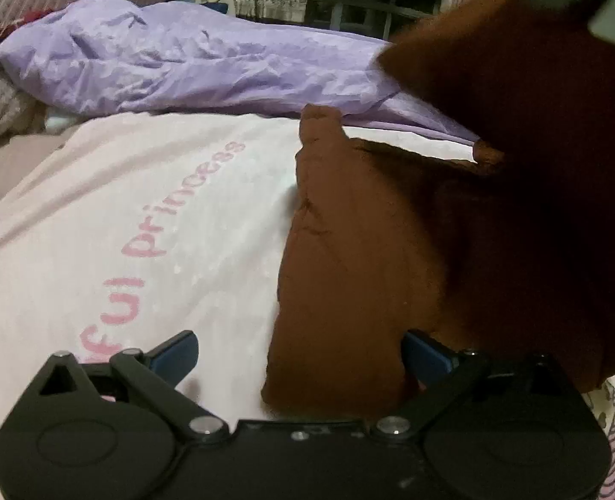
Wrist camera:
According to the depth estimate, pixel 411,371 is 12.2 centimetres from the camera.
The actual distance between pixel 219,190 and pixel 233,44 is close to 44.6 centimetres.
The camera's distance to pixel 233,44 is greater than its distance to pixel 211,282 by 33.1 centimetres.
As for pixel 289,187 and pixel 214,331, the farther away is pixel 289,187.
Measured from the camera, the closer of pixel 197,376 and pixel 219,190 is pixel 197,376.
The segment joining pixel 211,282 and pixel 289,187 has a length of 13.4 centimetres.
